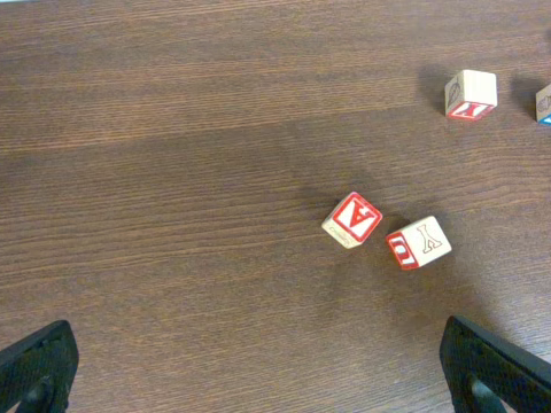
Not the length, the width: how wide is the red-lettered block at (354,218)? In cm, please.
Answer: 3.3 cm or so.
